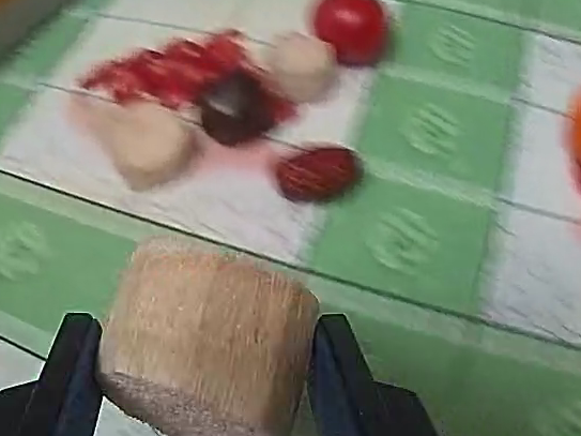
A scan reads the image's pixels row by row starting from the bottom. Which does it reach first, the red date or the tomato at column 350, row 26?
The red date.
Drawing a vertical line through the tomato at column 350, row 26, how many of the dark fruit at column 235, row 108 and the tomato at column 350, row 26 lie strictly to its left in the picture: none or one?
One.
If you crop this photo a little at a time from the bottom edge, which of the red date or the tomato at column 350, row 26 gets cut off first?
The red date.
